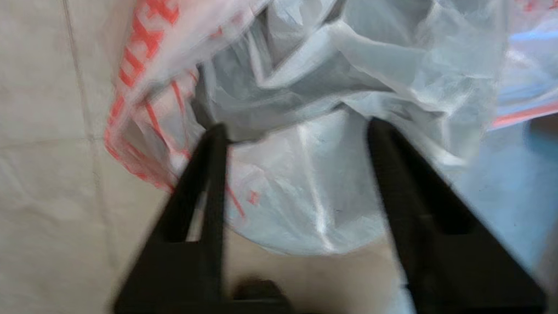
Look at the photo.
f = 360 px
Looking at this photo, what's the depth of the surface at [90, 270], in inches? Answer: 19 inches
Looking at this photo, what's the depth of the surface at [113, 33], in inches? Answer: 16 inches
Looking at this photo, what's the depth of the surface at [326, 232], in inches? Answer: 9 inches
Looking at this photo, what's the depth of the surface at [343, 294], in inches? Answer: 29 inches
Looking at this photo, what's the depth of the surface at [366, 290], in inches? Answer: 30 inches
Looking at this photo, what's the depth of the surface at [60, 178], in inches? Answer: 17 inches
